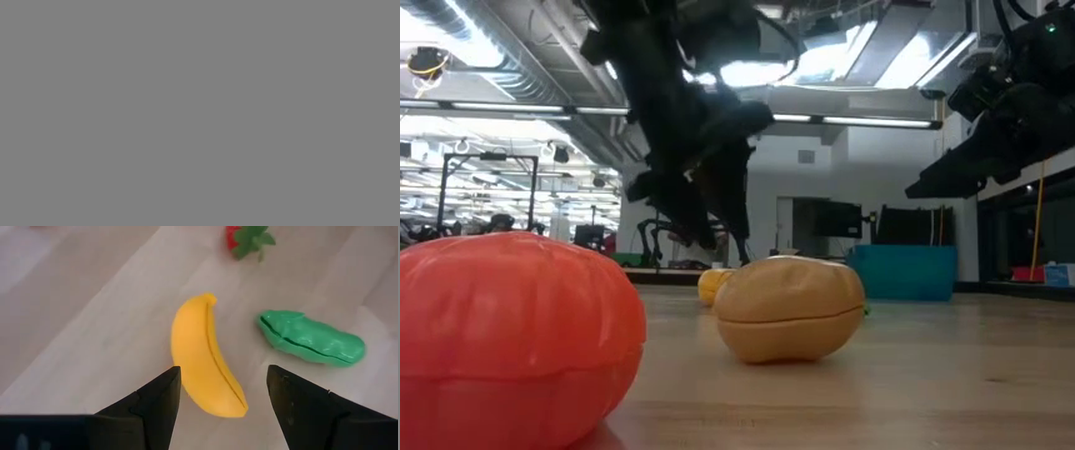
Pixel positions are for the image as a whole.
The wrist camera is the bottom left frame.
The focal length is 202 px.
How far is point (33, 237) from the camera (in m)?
0.15
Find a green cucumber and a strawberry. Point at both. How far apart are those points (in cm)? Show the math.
Green cucumber: pixel (311, 338), depth ≈ 14.8 cm
Strawberry: pixel (249, 238), depth ≈ 15.3 cm
Difference in the image plane ≈ 8.9 cm
Depth difference = 15.3 - 14.8 = 0.5 cm
Distance = sqrt(difference in the image plane^2 + depth difference^2) = sqrt(8.9^2 + 0.5^2) = 8.9 cm
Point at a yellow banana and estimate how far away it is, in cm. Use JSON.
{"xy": [205, 359], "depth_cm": 12.8}
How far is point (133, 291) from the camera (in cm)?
15.7
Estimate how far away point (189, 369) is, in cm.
12.8
